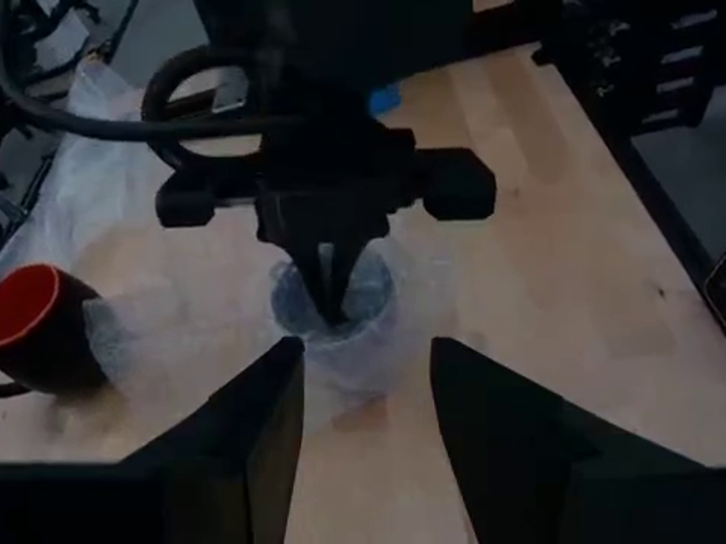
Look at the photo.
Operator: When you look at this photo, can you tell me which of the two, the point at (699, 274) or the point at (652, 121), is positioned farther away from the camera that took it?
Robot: point at (652, 121)
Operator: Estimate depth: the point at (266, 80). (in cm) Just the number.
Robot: 22.6
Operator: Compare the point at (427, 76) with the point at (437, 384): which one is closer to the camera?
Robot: point at (437, 384)
